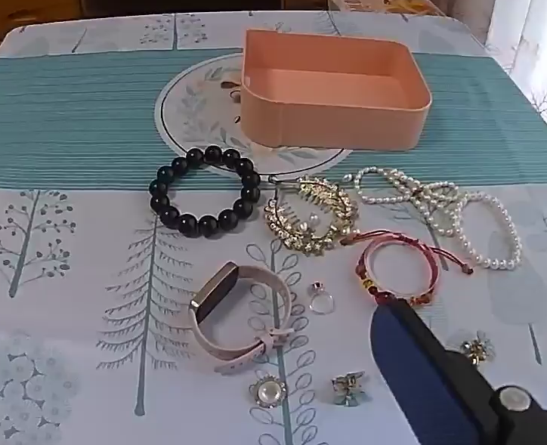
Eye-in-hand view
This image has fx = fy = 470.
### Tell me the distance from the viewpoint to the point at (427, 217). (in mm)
Approximately 361 mm

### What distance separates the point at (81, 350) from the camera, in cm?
Approximately 26.7 cm

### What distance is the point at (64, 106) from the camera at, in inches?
Approximately 16.7 in

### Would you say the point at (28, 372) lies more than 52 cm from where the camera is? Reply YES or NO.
NO

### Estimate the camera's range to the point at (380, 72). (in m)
Approximately 0.483 m

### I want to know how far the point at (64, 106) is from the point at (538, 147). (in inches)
Approximately 19.6 in

